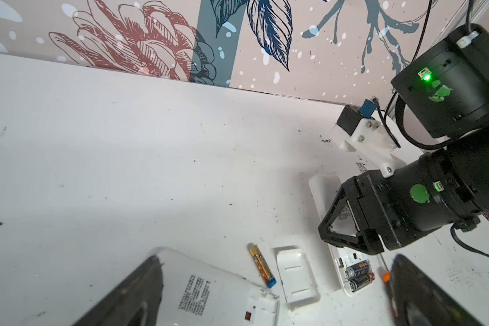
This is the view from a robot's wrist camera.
To fit around the loose cover @ [294, 274], the fingers should spread 0.04 meters.
The segment joining the white remote @ [217, 296] and the loose cover @ [294, 274] has a length of 0.09 meters.
